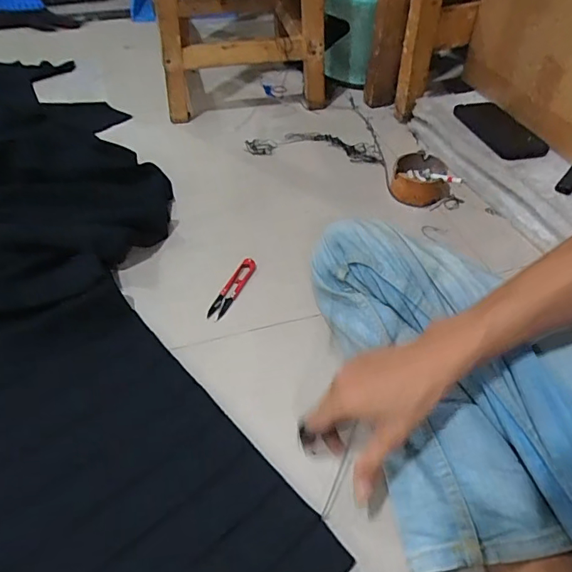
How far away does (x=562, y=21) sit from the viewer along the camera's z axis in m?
0.689

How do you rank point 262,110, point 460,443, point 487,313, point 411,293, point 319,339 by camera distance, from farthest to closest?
point 262,110 → point 319,339 → point 411,293 → point 460,443 → point 487,313

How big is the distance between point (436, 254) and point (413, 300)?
0.201 ft

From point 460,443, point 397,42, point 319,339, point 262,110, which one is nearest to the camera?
point 460,443

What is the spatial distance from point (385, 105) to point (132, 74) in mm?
595

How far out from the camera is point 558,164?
71.1 centimetres

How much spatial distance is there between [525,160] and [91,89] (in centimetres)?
94.3

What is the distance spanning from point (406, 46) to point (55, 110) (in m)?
0.660

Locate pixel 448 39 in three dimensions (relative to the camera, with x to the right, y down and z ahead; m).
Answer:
(0.287, -0.437, 0.845)

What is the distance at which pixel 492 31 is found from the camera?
2.602 feet

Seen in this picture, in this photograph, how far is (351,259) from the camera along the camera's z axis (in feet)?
1.712

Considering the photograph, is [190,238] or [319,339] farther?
[190,238]

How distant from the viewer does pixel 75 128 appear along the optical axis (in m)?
0.841

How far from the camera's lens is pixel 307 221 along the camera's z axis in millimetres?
747

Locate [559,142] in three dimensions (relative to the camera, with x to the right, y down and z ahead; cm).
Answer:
(42.1, -22.2, 73.9)

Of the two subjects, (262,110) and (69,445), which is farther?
(262,110)

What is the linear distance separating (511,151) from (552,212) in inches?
5.03

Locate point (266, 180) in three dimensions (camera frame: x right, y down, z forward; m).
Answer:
(-0.034, -0.179, 0.814)

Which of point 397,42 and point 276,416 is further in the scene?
point 397,42

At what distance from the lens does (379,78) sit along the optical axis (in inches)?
36.13

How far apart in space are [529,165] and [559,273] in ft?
1.292

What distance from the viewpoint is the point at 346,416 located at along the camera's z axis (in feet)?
1.379

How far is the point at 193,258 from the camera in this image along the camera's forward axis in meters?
0.684
